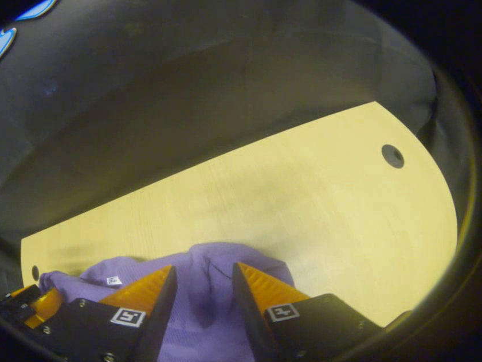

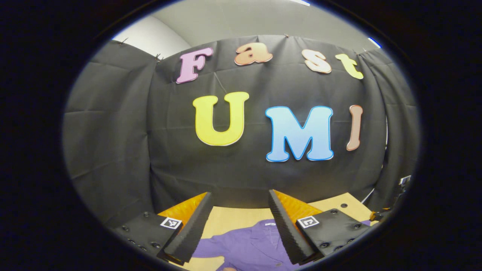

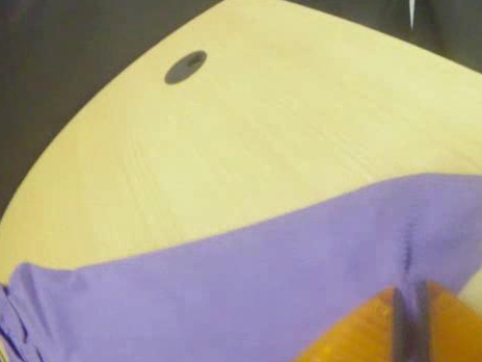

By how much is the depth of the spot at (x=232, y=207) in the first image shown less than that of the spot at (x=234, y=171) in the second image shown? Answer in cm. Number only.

42.0

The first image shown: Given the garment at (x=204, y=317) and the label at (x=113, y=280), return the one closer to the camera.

garment

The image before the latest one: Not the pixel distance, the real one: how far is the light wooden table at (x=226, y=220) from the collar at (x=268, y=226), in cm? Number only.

24.9

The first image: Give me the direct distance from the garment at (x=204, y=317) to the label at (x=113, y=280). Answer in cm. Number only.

15.7

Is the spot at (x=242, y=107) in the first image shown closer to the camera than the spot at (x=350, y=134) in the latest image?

nope

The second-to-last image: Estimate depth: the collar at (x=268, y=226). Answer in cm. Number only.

45.9

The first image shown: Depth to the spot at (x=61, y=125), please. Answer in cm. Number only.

14.1

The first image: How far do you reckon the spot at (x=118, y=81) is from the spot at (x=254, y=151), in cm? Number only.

23.8

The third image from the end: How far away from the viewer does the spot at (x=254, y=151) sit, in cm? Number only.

31.1

